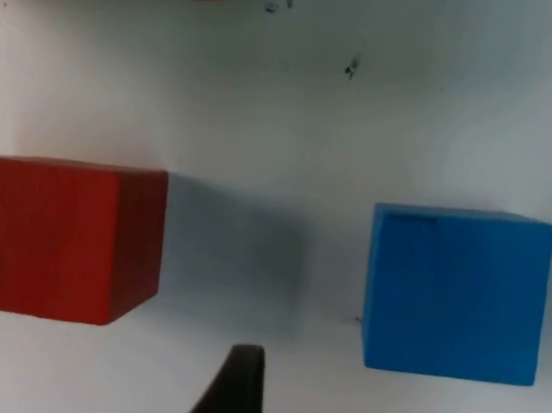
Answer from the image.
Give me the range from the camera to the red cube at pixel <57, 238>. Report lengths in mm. Approximately 190 millimetres
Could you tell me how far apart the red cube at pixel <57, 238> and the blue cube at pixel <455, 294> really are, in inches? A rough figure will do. Approximately 5 inches
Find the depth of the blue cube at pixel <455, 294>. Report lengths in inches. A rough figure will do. Approximately 7 inches
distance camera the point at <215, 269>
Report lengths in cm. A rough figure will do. Approximately 24 centimetres
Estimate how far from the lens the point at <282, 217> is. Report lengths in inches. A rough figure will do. Approximately 9 inches
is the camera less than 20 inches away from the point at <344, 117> Yep
